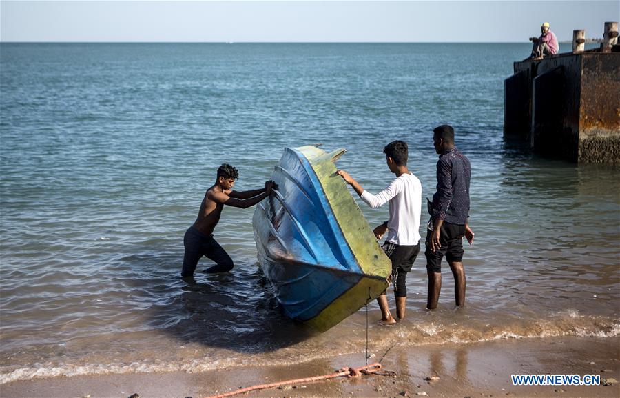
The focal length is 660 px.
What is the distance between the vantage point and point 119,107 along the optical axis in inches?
1324

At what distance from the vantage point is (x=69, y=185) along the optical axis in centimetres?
1391

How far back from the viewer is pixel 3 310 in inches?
280

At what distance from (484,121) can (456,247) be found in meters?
21.6

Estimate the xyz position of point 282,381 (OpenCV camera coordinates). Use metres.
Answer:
(-0.21, 1.44, 5.16)

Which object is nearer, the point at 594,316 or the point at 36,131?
the point at 594,316

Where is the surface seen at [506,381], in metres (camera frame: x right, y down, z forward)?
(1.52, 1.42, 5.08)

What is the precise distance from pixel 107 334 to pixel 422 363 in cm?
307

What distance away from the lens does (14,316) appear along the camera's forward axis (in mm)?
6930

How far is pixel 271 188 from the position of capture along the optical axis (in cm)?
696

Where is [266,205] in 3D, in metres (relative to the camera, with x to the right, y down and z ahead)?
(-0.48, 0.07, 7.25)

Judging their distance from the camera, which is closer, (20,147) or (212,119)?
(20,147)

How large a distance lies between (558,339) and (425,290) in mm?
1742

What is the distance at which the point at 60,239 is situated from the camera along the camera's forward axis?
9797mm

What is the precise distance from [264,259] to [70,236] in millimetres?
4207

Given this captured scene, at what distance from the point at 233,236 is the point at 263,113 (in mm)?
21948

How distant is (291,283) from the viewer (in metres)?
6.01

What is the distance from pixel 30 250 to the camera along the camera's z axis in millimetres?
9305

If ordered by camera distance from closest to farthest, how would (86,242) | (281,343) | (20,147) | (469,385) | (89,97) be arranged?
(469,385) < (281,343) < (86,242) < (20,147) < (89,97)

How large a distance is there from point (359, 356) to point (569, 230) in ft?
17.6

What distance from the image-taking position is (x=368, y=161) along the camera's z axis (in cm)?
1634

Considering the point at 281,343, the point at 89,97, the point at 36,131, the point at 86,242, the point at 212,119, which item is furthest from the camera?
the point at 89,97

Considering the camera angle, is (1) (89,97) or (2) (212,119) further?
(1) (89,97)
